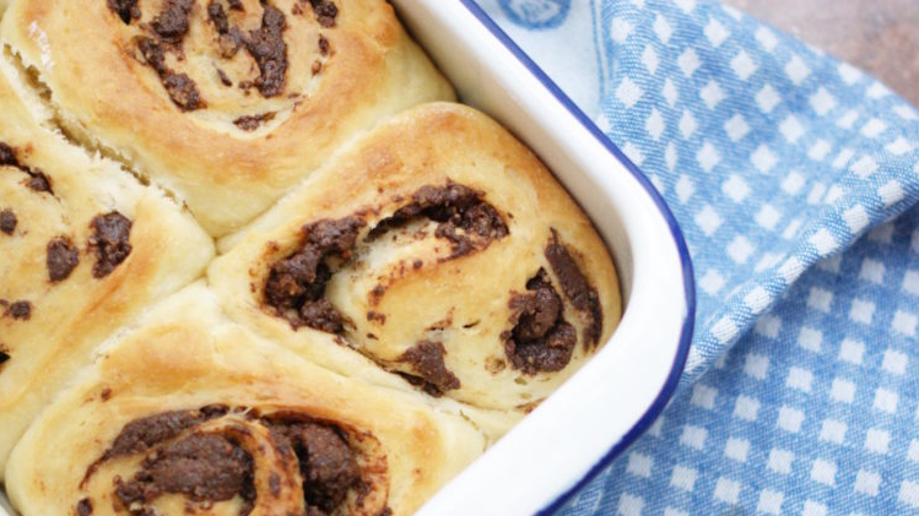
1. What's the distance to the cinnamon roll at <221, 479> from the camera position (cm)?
Somewhere near 33.3 cm.
